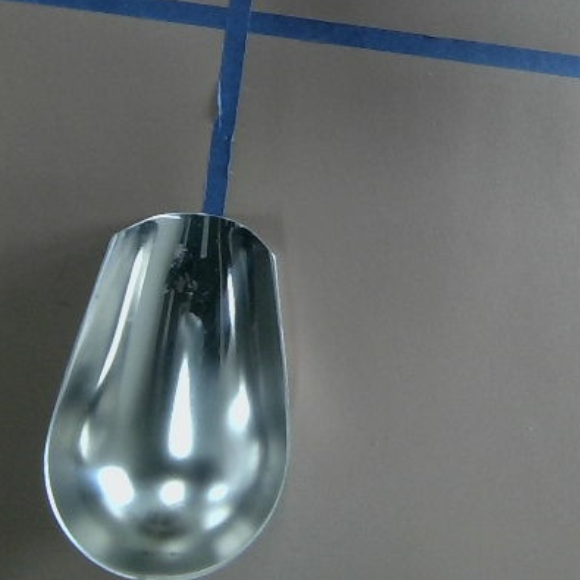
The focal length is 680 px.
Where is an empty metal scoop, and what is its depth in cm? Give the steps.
Pixel: (172, 404)
Endpoints: (58, 397), (287, 397)
Apparent size = 287 − 58 = 229 px
Physical size ≈ 9.5 cm
Distance = focal length × physical size / apparent size = 680 × 9.5 / 229 = 28.2 cm
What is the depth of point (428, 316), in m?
0.318
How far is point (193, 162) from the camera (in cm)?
31.1
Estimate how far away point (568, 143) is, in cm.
31.8
